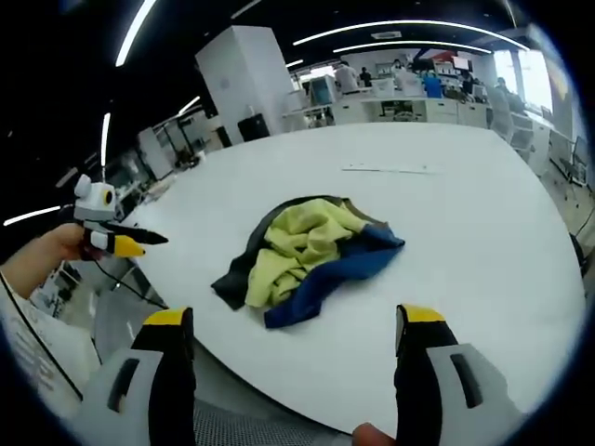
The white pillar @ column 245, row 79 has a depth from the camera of 2.300 meters.
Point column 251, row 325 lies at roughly 0.276 meters from the camera.
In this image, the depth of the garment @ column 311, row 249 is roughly 0.295 meters.
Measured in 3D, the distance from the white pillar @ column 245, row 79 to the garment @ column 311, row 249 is 3.065 meters.
